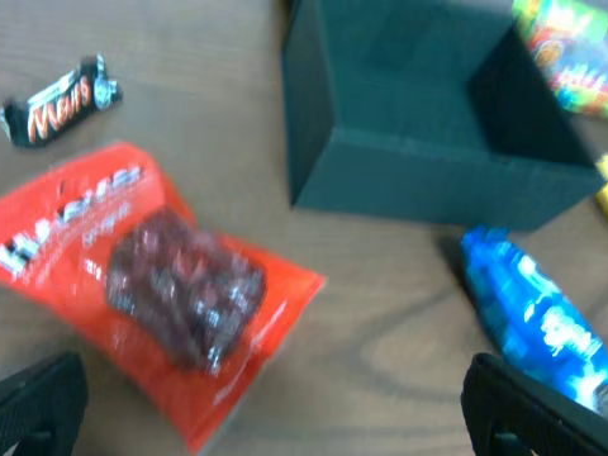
Camera distance of the spot at pixel (549, 267)? (Unit: mm) 341
Depth reading at the spot at pixel (319, 210)? (Unit: mm) 297
Work out how far the spot at pixel (546, 117) is from the camera's viewpoint. (Unit: mm) 324
Need depth of the spot at pixel (485, 109) from the camera. (Unit: mm) 394
How far does the spot at pixel (583, 376) lie from the point of view of this shot? (Unit: mm) 244
Tell me how far into the scene the spot at pixel (466, 117) sits, measured from the camera. (Unit: mm) 410
Find the real distance, not the image one, between the spot at pixel (546, 117) and the spot at pixel (549, 267). (Unit: mm) 117
Tell me the distance from the viewpoint to the spot at pixel (291, 261). (Unit: mm) 269
